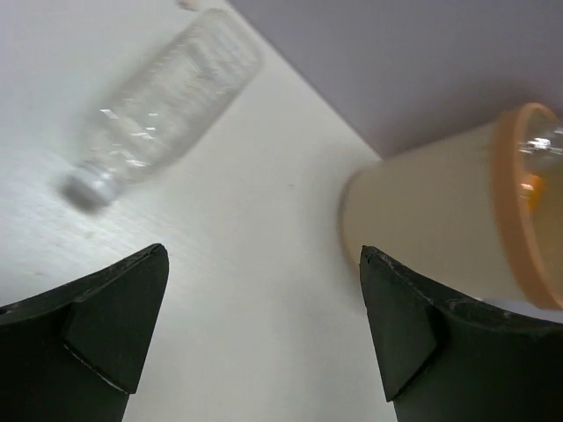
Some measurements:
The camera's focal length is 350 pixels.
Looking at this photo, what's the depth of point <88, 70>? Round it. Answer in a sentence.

From where the picture was taken, point <88, 70> is about 34 centimetres away.

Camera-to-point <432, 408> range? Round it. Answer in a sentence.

From where the picture was taken, point <432, 408> is about 8 centimetres away.

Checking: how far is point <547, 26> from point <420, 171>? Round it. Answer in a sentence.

In the real scene, point <547, 26> and point <420, 171> are separated by 19 centimetres, point to point.

